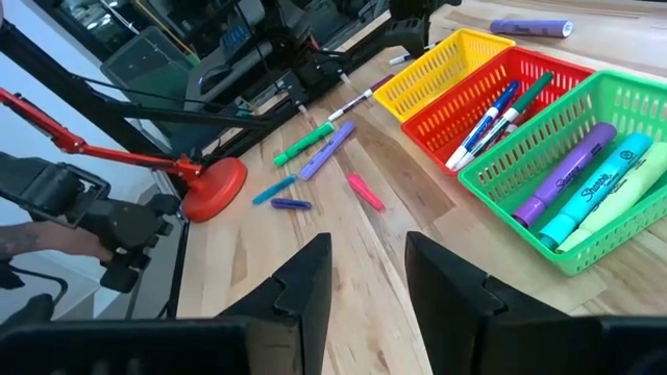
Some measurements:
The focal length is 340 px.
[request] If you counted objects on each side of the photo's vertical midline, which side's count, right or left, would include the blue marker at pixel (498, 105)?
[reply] right
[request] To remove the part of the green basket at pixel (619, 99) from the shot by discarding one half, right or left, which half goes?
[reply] right
